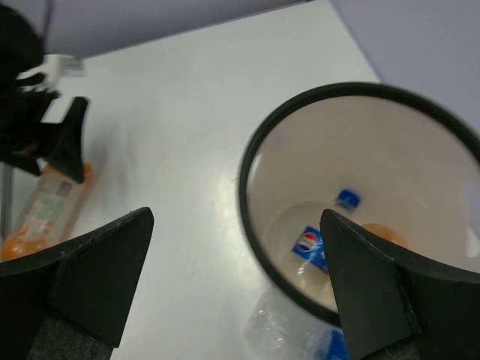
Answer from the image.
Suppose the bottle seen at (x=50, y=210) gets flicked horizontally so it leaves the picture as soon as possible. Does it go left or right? Left
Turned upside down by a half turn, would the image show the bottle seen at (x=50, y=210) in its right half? Yes
